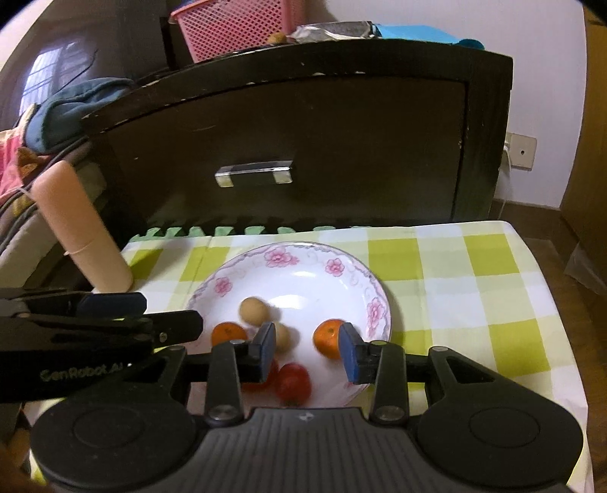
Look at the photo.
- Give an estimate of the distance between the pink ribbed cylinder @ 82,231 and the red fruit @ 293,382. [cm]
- Looks like 26.8cm.
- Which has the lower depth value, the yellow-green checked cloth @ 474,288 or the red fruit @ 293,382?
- the red fruit
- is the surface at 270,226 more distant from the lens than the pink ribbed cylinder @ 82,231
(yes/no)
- yes
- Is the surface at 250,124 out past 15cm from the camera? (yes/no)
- yes
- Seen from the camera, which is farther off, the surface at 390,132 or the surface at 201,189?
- It would be the surface at 201,189.
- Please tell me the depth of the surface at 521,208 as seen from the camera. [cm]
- Its depth is about 61.9cm.
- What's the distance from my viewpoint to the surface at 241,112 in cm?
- 25.9cm, roughly.
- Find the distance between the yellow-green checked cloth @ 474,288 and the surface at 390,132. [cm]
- The distance is about 17.3cm.
